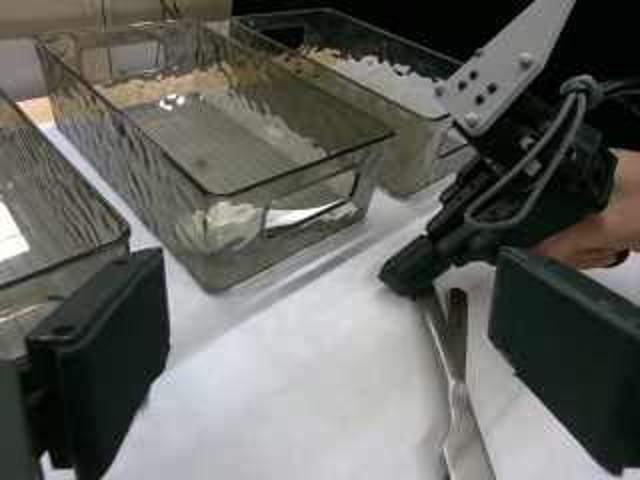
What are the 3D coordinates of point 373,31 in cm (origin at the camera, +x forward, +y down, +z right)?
(50.6, -24.2, 6.1)

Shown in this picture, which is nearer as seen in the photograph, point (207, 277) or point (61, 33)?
point (207, 277)

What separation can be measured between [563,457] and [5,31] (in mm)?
1497

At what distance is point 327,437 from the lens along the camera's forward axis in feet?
0.694

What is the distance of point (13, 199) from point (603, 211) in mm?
367

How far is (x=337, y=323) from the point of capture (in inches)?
10.45

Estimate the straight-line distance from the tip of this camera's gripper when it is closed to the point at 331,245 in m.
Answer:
0.205

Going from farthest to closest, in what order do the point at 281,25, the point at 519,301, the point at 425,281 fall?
the point at 281,25
the point at 425,281
the point at 519,301

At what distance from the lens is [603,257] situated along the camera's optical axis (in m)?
0.256

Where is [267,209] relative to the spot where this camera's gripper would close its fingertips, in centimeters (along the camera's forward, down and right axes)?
(13.1, -2.5, -3.3)

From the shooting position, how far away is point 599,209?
0.223 metres

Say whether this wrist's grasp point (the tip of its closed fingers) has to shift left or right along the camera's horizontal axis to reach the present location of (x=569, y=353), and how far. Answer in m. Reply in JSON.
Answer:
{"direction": "right", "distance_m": 0.039}

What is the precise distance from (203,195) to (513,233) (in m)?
0.162

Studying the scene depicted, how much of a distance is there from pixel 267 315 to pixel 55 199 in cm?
15.0

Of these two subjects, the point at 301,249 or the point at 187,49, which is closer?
the point at 301,249

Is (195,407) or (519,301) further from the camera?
(195,407)

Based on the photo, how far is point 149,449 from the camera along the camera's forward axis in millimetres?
191

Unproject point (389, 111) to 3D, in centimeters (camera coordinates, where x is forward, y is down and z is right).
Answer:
(34.7, -10.2, 5.4)

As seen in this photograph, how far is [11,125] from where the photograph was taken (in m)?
0.271

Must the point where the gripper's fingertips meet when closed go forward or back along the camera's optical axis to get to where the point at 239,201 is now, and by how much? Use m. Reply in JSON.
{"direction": "forward", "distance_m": 0.111}

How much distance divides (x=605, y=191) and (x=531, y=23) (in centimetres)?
8.8

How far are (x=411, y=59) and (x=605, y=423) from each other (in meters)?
0.478

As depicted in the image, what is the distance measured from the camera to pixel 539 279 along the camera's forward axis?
3.19 inches

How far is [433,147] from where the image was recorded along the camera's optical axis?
0.358 meters

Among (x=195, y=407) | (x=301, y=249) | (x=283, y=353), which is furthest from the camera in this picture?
(x=301, y=249)

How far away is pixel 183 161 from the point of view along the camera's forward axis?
0.364m

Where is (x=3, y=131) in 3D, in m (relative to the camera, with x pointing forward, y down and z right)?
(0.298, -0.079, -0.229)
